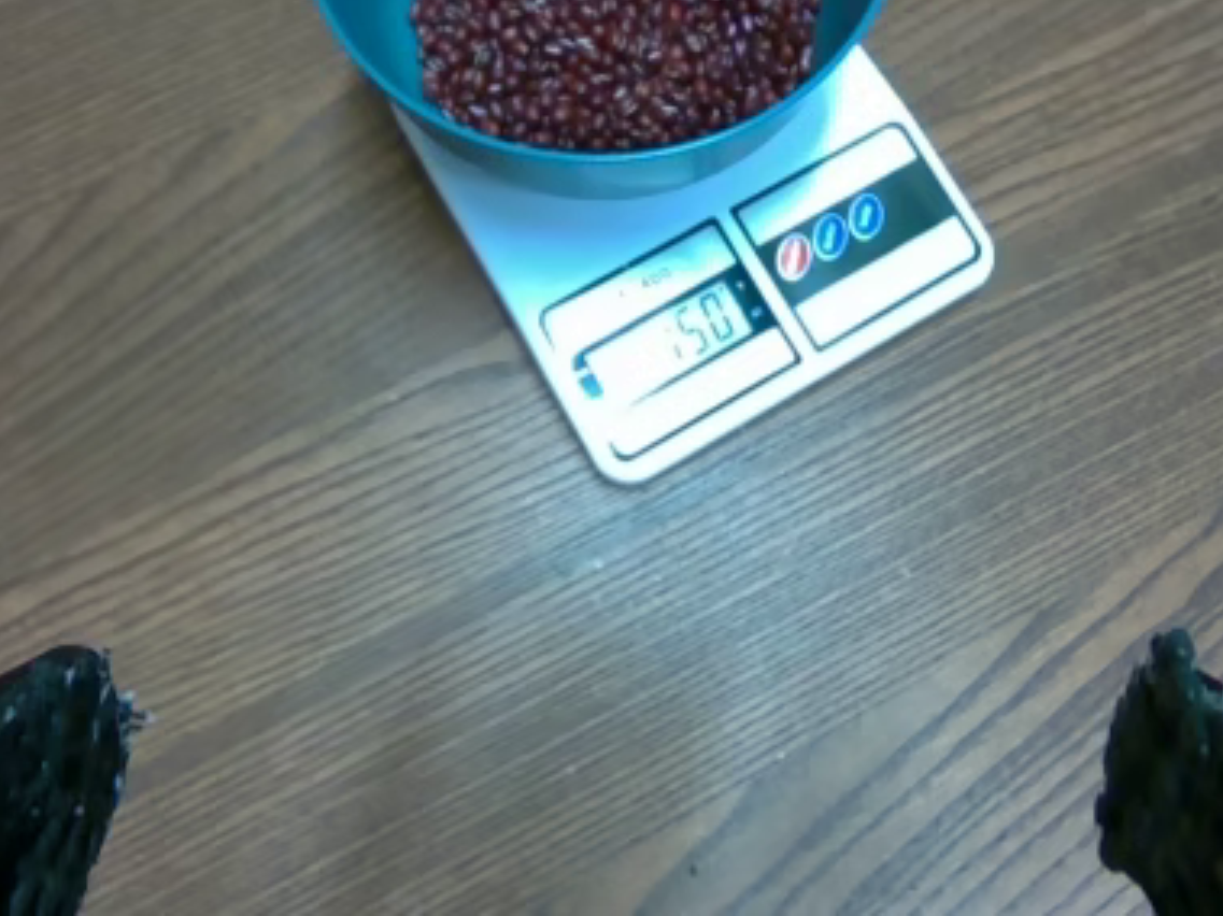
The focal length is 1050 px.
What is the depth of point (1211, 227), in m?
0.37
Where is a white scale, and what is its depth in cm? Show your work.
Position in the image: (705, 291)
Edge pixels: (509, 309), (893, 90)
Apparent size = sqrt((893 - 509)**2 + (309 - 90)**2) = 442 px
Real size ~ 15.2 cm
Distance = focal length * real size / apparent size = 1050 * 15.2 / 442 = 36.1 cm
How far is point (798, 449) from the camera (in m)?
0.35
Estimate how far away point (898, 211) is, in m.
0.35
